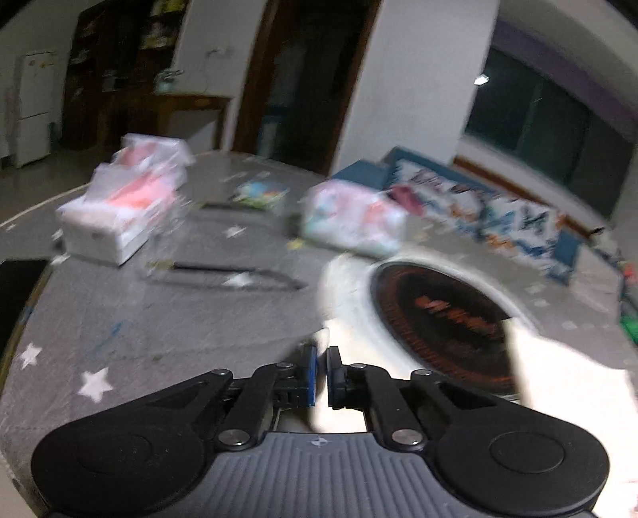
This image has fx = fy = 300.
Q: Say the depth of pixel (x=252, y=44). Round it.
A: Roughly 5 feet.
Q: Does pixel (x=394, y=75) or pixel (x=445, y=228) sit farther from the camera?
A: Pixel (x=394, y=75) lies farther out.
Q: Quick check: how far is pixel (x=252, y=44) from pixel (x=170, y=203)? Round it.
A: They're about 7 feet apart.
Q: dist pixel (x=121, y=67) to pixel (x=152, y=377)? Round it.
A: About 12 feet.
